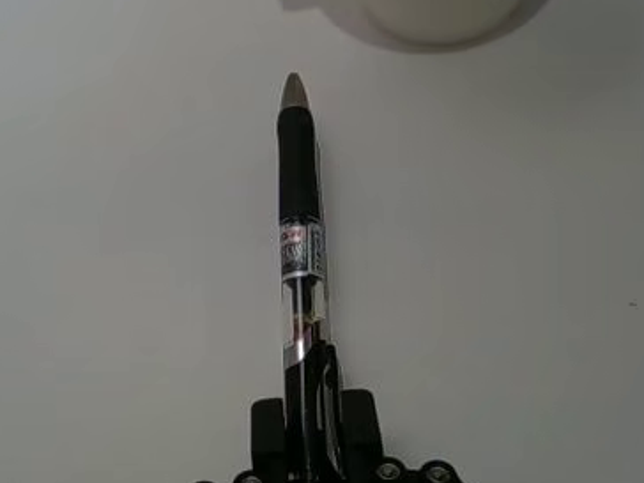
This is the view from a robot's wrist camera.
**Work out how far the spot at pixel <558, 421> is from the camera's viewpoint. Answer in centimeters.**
Roughly 19.1cm from the viewpoint.

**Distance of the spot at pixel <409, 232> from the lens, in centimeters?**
Maybe 21.4cm.

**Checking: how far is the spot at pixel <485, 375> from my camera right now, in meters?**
Its depth is about 0.196m.

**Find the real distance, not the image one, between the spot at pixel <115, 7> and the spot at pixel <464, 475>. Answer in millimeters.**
About 207mm.

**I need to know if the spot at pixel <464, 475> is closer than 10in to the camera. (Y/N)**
Y

